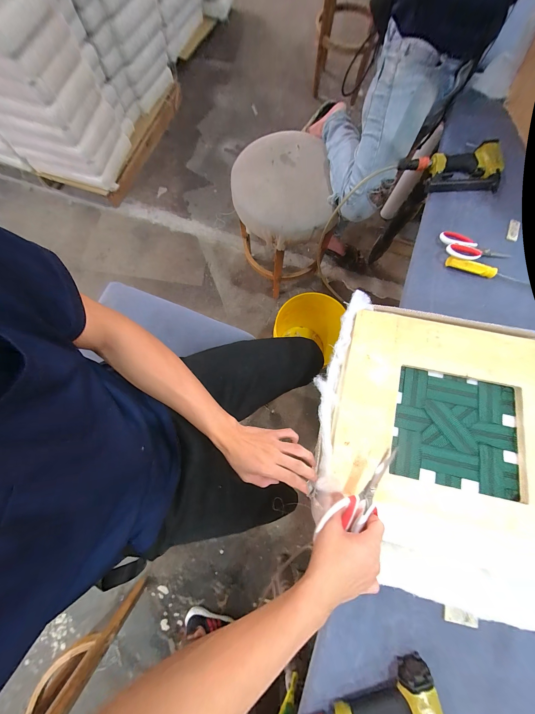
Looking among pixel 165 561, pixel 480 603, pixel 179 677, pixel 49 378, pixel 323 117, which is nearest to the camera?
pixel 49 378

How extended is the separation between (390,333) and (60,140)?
6.001 feet

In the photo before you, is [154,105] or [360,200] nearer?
[360,200]

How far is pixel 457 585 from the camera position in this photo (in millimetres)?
367

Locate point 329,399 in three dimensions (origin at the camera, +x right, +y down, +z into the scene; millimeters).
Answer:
(117, 80, 441)

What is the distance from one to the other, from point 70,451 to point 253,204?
3.391 ft

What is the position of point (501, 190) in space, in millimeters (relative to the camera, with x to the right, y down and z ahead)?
(660, -468, 653)

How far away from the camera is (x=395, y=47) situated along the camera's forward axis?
2.071 ft

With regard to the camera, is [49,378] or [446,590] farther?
[446,590]

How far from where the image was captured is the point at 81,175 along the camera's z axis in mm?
1297

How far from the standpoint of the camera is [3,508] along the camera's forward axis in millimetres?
170

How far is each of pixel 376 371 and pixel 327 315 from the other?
0.771 meters

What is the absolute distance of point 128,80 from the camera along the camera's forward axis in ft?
4.622

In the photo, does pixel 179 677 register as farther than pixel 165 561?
No

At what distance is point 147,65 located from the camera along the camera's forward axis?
1474 mm

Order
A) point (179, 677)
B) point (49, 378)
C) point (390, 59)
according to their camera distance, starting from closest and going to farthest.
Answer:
point (49, 378)
point (179, 677)
point (390, 59)

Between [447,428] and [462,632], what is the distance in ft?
1.225

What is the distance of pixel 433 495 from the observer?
0.413 m

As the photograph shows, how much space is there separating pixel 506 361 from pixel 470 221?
432 millimetres

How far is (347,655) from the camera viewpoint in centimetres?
41.6

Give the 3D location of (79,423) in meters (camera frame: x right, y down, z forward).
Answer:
(-0.210, 0.074, 0.259)

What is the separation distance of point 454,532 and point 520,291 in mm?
573

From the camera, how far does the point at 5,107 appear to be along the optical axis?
44.16 inches
